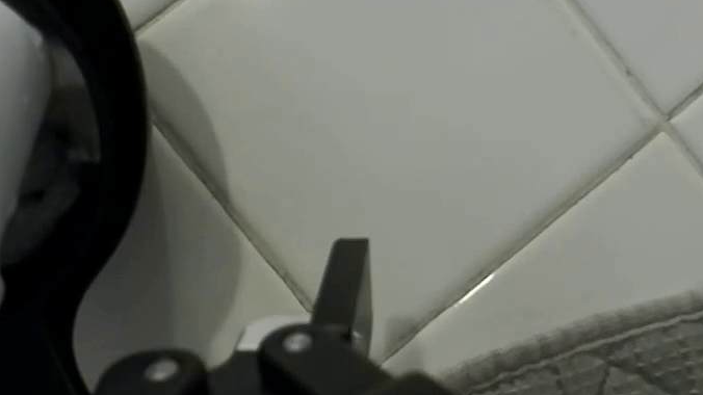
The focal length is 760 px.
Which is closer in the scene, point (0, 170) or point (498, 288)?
point (0, 170)

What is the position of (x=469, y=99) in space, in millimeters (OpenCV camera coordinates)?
(34, -28, 214)

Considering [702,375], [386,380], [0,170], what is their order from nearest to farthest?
[386,380]
[0,170]
[702,375]

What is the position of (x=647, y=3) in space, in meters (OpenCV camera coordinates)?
(0.087, -0.057, 0.214)

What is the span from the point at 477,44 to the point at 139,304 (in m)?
0.12

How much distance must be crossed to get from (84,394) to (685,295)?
0.516 feet

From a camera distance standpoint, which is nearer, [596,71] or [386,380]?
[386,380]

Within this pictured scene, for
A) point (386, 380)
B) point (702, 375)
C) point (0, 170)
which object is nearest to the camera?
point (386, 380)

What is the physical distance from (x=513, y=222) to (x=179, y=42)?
10.5 cm

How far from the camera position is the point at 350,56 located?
0.21m

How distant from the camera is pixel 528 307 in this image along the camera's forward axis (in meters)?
0.21

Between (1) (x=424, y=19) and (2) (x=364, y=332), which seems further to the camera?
(1) (x=424, y=19)

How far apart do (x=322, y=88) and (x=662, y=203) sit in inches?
4.05

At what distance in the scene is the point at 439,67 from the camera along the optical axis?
0.21 metres

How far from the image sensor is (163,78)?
0.21 metres

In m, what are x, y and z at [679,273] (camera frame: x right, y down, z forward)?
(0.095, 0.022, 0.212)

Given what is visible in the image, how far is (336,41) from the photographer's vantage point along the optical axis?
21.4cm

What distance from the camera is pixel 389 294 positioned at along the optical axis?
0.21 metres

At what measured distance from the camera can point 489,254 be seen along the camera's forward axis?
0.698 feet

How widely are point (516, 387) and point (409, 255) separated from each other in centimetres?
4.7

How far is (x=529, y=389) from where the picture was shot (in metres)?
0.21

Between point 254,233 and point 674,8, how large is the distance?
137 millimetres

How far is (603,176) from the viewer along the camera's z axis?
213 millimetres
